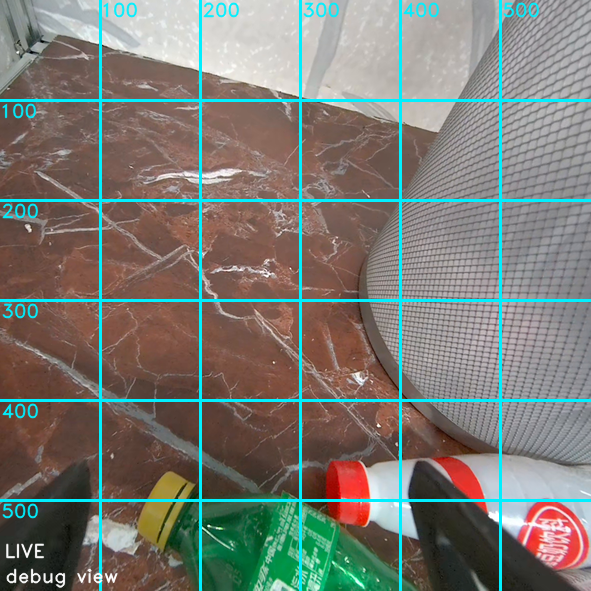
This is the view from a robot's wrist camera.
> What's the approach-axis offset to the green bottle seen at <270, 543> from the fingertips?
approx. 1.1 in
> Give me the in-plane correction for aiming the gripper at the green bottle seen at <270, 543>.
right 0.4 in, then down 3.1 in
